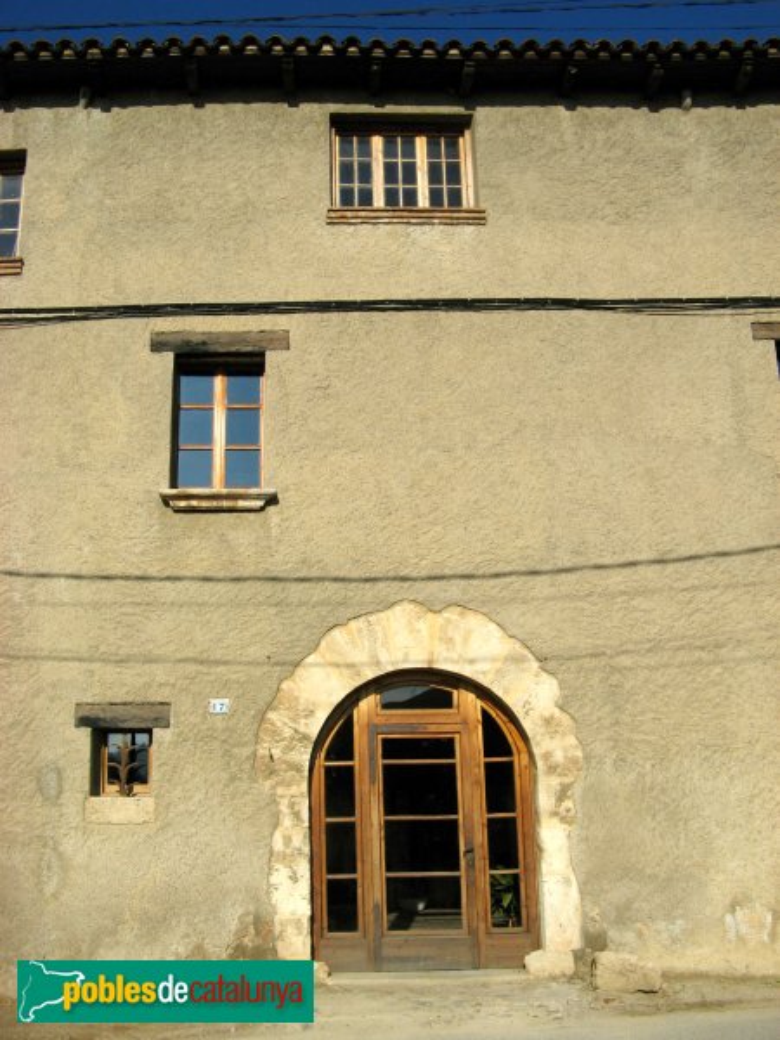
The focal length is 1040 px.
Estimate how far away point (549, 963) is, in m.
7.54
